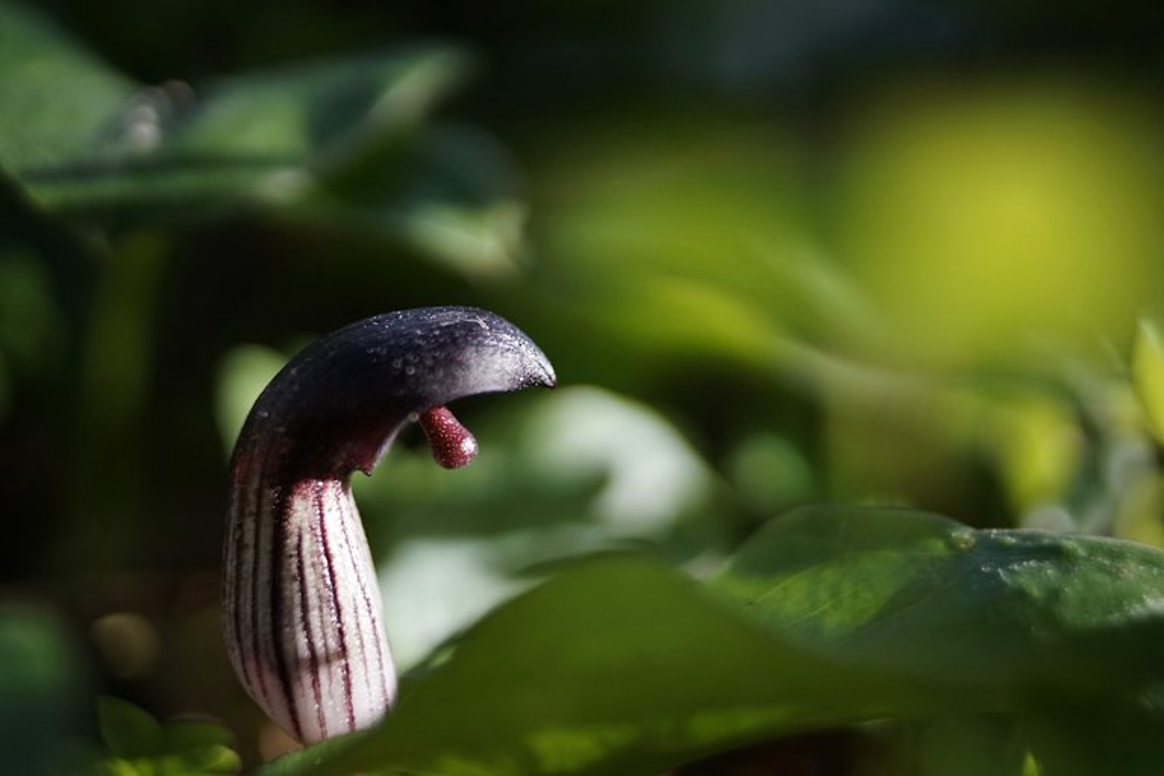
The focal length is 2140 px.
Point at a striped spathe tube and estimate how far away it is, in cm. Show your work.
Pixel: (317, 513)
Edge pixels: (259, 704), (423, 309)
Span in pixels = √((423 − 259)² + (704 − 309)²) = 428 px
Physical span ≈ 4.0 cm
Depth = focal length × physical span ÷ span in pixels = 2140 × 4.0 ÷ 428 = 20.0 cm
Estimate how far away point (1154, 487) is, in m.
0.283
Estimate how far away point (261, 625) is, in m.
0.203
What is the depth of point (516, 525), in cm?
27.3
